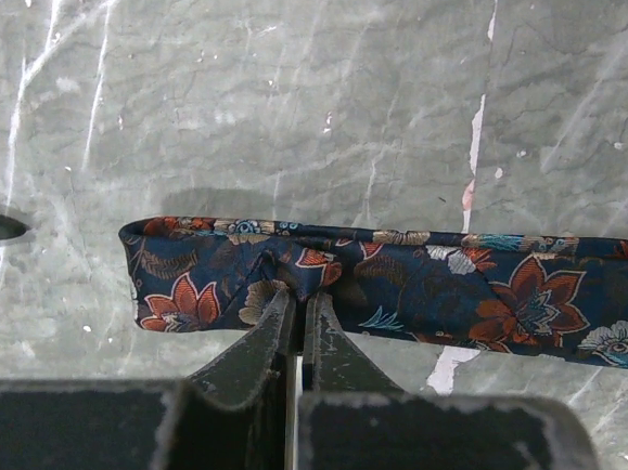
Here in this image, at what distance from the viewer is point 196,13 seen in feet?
0.511

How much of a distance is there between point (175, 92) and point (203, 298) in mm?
72

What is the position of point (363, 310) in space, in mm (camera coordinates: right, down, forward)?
(17, 26, 160)

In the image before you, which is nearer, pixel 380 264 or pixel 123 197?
pixel 380 264

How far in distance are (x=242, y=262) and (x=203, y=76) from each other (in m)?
0.065

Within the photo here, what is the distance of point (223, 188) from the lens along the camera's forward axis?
171 mm

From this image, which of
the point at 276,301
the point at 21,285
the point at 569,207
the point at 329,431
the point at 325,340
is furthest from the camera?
the point at 21,285

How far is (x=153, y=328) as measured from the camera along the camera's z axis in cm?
16.7

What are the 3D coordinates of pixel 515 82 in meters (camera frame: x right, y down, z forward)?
(0.063, -0.047, 0.144)

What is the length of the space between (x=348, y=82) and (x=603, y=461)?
17.1cm

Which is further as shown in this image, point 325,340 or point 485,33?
point 485,33

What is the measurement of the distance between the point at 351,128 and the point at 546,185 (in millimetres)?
66

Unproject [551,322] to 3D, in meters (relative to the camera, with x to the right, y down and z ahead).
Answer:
(0.077, 0.028, 0.149)

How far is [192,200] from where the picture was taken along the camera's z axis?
0.574 ft

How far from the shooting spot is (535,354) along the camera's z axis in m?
0.158

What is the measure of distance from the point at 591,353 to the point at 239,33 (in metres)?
0.157

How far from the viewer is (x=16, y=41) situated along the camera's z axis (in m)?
0.170

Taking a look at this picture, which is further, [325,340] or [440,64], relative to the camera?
[440,64]

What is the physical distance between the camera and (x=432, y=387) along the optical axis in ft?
0.586

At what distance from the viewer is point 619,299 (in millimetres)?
143

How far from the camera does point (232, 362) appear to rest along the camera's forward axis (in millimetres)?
88

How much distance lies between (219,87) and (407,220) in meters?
0.079

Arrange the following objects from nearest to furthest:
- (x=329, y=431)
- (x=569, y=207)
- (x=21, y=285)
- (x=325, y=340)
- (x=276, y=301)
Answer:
1. (x=329, y=431)
2. (x=325, y=340)
3. (x=276, y=301)
4. (x=569, y=207)
5. (x=21, y=285)
